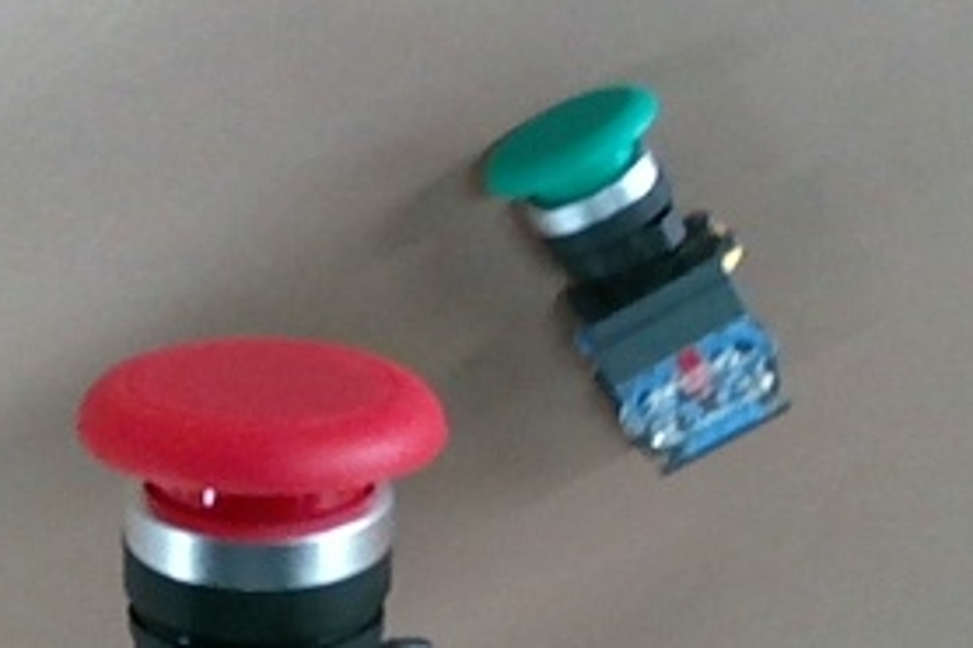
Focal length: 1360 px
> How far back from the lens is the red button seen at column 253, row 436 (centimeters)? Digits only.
13.8
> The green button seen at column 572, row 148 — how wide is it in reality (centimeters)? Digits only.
3.8
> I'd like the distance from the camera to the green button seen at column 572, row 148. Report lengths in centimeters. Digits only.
27.6
